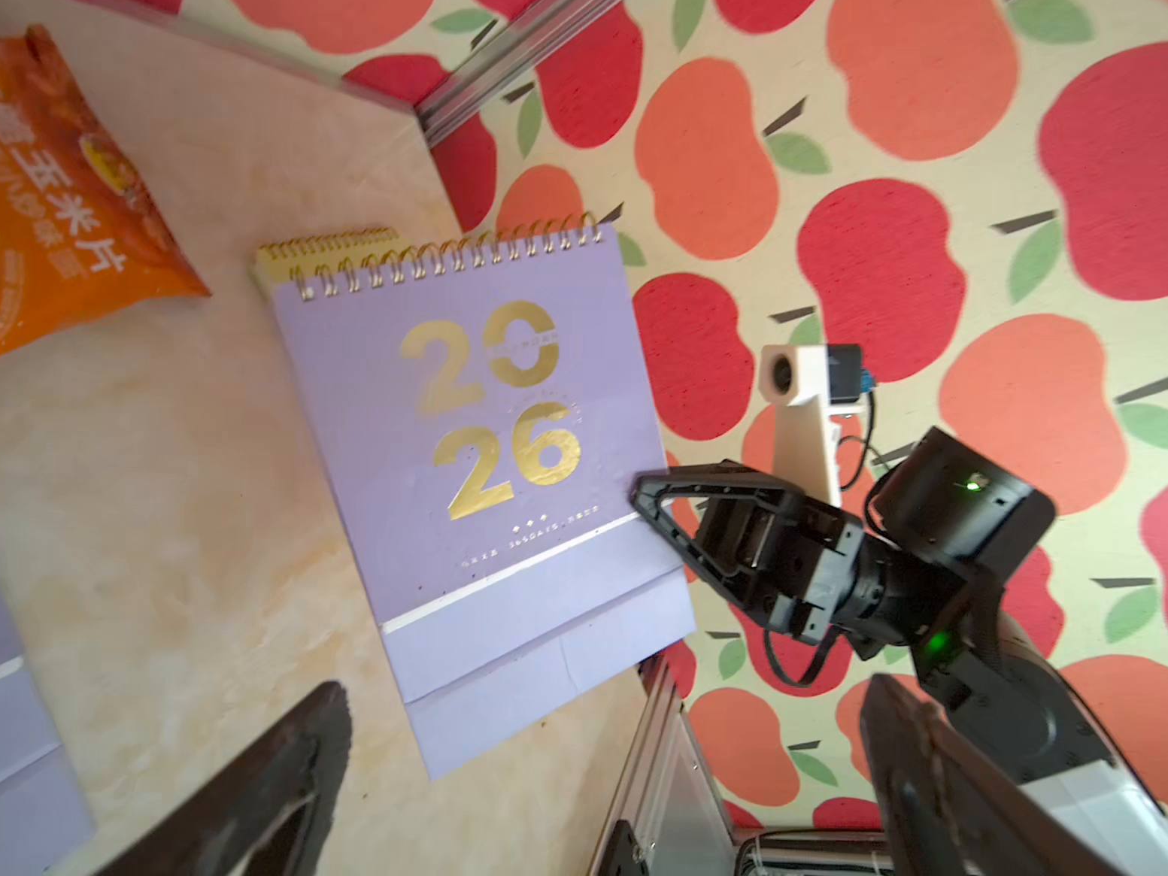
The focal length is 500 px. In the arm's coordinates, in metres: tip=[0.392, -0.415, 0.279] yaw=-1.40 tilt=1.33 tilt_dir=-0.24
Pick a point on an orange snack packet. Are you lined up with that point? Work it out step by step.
Orange snack packet: at (18, 208)
Spot straight below the gripper: (53, 761)
Gap right in the image ≈ -0.116 m
Gap up in the image ≈ 0.177 m
Image right, in the arm's axes = (cos(yaw), sin(yaw)) = (cos(-1.40), sin(-1.40)) = (0.170, -0.985)
Image up, in the arm's axes = (-sin(yaw), cos(yaw)) = (0.985, 0.170)
Move = gap right · image right + gap up · image up = -0.116 · (0.170, -0.985) + 0.177 · (0.985, 0.170) = (0.155, 0.144) m
New position = tip + move = (0.392, -0.415) + (0.155, 0.144) = (0.547, -0.271) m
Distance to move = √(0.155² + 0.144²) = 0.212 m
Lined up (within 0.02 m)? 0.212 ≥ 0.02, so no
